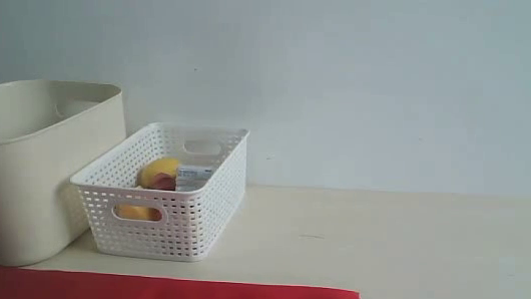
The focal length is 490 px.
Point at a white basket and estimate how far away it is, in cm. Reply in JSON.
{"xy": [196, 216], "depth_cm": 51.8}
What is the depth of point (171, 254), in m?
0.543
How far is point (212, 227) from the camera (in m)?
0.563
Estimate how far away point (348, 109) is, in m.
0.653
